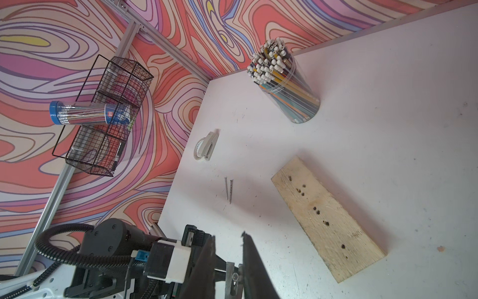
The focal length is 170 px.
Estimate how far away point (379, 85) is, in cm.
33.9
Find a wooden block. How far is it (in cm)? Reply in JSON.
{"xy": [347, 250], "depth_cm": 26.2}
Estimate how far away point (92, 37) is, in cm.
57.5
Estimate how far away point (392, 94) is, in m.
0.319
